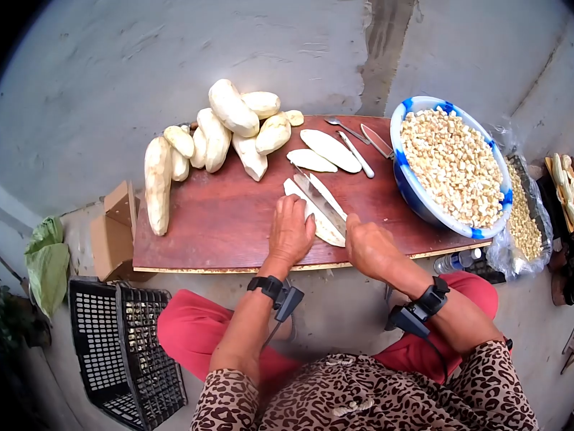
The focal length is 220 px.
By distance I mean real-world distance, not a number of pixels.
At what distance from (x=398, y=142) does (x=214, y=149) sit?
1.257 feet

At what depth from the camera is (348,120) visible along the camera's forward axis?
55.3 centimetres

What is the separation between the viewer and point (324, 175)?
19.62 inches

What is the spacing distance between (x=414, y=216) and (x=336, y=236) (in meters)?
0.207

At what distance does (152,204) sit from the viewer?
434mm

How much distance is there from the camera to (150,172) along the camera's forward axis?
0.414 metres

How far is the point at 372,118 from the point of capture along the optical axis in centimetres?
55.5

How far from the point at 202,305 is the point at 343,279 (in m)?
0.478

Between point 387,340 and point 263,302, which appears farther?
point 387,340

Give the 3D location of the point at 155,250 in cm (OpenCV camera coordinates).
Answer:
(-32.7, 8.3, 47.0)

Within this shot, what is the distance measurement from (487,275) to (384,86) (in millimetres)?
725

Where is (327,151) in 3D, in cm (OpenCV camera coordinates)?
(9.6, -15.5, 51.1)

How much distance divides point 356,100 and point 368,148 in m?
0.166

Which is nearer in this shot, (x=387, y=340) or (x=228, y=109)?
(x=228, y=109)

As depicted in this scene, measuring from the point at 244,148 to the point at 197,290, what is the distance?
0.544 m

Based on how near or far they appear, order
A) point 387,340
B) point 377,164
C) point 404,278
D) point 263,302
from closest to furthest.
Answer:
point 404,278, point 263,302, point 377,164, point 387,340

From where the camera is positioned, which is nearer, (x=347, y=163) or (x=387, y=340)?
(x=347, y=163)

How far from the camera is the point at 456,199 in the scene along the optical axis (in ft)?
1.188

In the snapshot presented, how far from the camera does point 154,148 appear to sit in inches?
16.27

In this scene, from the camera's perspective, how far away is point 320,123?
1.796ft

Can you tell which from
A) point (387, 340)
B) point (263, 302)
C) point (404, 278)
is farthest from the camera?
point (387, 340)

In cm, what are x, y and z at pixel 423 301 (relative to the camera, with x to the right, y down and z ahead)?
(18.4, 11.7, 24.2)

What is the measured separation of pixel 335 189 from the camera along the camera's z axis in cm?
48.7
